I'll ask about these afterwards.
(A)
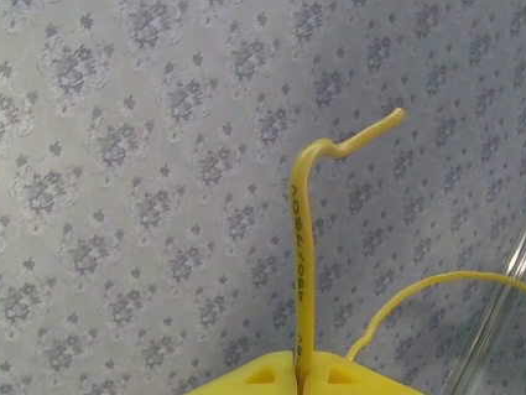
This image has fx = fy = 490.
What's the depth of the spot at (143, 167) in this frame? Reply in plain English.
I'd say 54.7 centimetres.
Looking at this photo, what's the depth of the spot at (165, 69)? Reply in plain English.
Around 52.0 centimetres.
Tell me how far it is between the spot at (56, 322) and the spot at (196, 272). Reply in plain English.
17.0 centimetres or so.
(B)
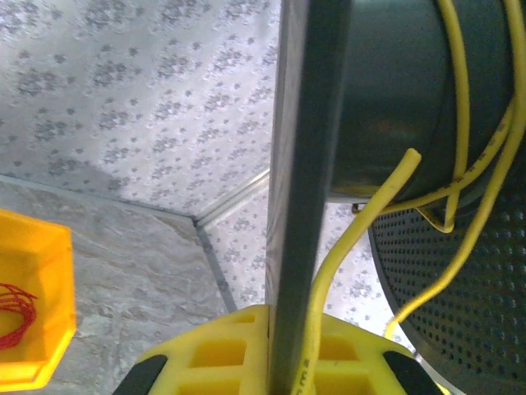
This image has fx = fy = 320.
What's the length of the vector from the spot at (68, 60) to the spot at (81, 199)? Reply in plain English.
26.9 centimetres
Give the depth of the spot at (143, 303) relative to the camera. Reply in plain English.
It's 56.7 centimetres away.
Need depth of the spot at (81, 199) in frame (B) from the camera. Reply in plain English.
Depth: 58.1 centimetres.
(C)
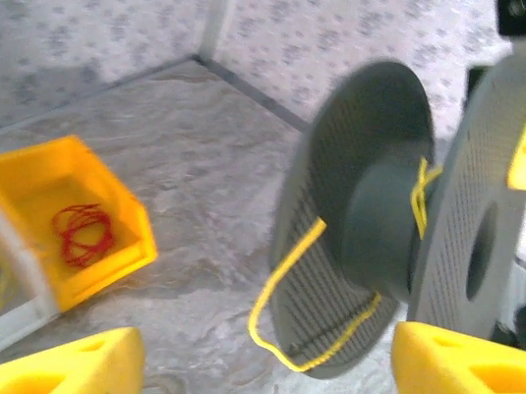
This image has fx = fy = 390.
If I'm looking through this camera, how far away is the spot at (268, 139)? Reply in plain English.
Depth: 74.9 centimetres.
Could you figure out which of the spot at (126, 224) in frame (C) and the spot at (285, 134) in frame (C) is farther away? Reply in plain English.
My answer is the spot at (285, 134) in frame (C).
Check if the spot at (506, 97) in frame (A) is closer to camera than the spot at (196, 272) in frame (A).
No
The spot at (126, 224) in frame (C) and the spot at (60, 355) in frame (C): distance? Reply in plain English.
Estimated: 40.6 centimetres.
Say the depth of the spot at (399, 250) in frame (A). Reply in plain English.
The camera is 78.0 centimetres from the spot at (399, 250) in frame (A).
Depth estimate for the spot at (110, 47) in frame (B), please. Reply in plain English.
About 40.7 centimetres from the camera.
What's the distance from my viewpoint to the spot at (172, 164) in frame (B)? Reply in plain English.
Roughly 67.0 centimetres from the viewpoint.
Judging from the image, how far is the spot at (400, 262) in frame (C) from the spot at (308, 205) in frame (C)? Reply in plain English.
Close to 5.9 centimetres.
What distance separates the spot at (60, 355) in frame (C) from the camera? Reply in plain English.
About 7.5 centimetres.
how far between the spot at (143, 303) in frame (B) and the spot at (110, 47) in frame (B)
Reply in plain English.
About 41.2 centimetres, straight-line.
